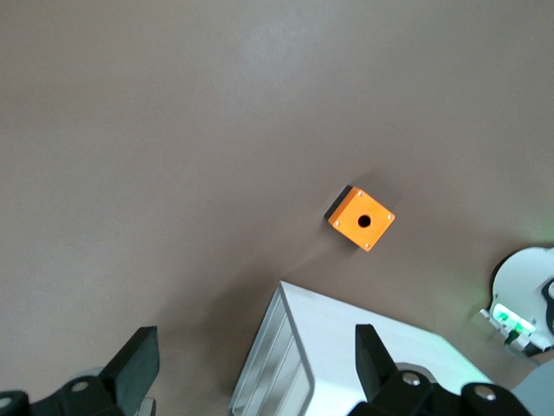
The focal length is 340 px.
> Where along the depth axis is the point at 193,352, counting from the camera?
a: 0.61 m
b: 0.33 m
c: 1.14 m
a
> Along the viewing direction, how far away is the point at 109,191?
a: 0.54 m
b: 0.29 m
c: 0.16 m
a
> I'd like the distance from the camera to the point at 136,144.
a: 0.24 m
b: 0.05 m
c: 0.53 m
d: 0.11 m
c
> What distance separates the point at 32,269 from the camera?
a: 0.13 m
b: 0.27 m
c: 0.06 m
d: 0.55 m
d
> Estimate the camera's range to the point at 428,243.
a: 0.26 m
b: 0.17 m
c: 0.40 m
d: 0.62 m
d
